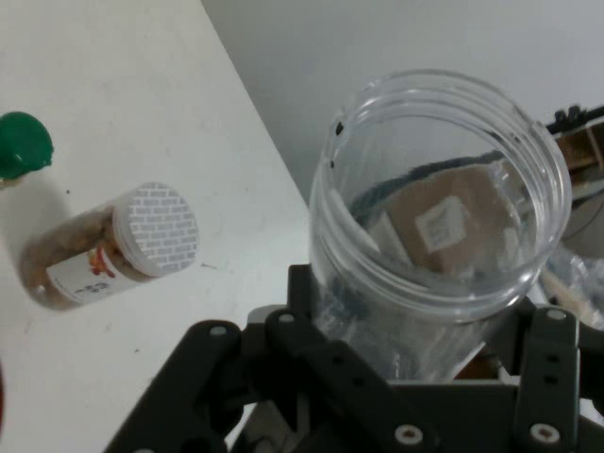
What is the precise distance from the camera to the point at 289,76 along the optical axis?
1054 mm

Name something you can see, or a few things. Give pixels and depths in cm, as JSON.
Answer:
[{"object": "green cap", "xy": [22, 142], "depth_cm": 33.5}, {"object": "spice jar", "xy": [113, 250], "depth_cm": 37.3}]

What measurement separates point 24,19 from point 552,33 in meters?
0.76

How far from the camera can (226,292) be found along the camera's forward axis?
0.61 meters

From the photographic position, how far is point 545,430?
0.10 meters

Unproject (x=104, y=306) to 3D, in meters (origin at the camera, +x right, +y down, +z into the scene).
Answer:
(-0.163, 0.066, 0.473)

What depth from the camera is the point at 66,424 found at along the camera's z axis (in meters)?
0.41

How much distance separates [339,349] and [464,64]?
3.061 feet

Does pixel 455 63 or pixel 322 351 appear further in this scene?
pixel 455 63

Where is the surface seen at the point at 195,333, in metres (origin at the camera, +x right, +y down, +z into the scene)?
(-0.025, 0.026, 0.137)

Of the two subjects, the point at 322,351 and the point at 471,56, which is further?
the point at 471,56

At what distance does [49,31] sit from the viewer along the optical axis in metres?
0.52

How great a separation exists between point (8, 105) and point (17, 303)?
0.16 m

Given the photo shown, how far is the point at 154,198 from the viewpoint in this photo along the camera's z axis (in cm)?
38.9

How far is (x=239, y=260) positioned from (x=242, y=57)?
53.6 centimetres

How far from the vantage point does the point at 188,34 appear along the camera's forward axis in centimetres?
70.6

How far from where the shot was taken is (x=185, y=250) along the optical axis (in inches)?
15.69

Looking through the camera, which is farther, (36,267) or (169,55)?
(169,55)
